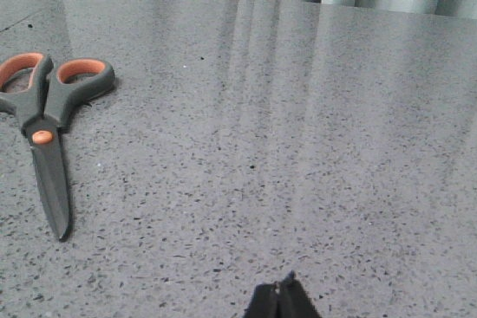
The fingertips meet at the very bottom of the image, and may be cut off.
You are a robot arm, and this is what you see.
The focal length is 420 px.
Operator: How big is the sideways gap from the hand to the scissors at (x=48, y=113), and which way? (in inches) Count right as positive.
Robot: -5.3
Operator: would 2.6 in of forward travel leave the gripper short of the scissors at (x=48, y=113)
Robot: yes
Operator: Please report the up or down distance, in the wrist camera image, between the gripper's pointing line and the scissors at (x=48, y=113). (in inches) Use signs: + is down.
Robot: -1.2
